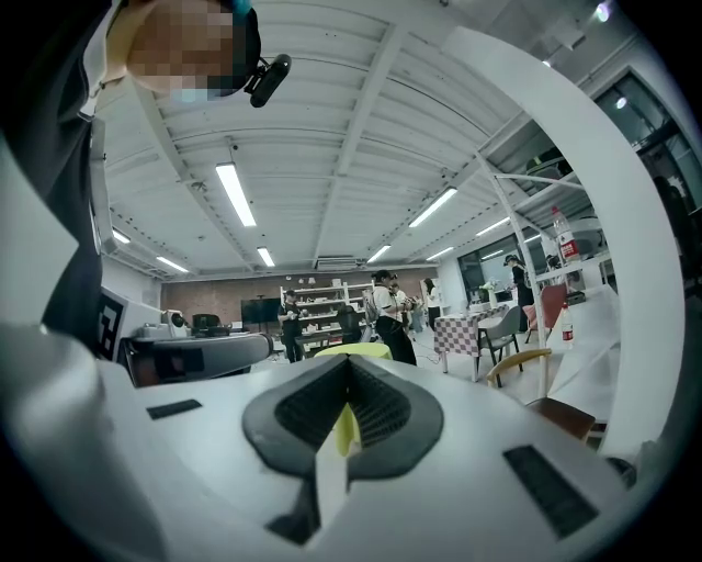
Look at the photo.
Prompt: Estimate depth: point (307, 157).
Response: 177 centimeters.

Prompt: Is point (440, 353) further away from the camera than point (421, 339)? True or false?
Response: False.

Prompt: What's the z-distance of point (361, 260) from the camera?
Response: 532 centimeters.

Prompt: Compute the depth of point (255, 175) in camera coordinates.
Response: 181 centimeters.

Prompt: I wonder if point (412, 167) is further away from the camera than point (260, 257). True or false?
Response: False.

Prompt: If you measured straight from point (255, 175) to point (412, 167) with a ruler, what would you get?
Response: 221 centimeters.

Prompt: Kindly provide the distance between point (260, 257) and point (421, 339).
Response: 486 centimeters.

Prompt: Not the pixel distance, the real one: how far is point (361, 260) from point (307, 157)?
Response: 379 centimeters.

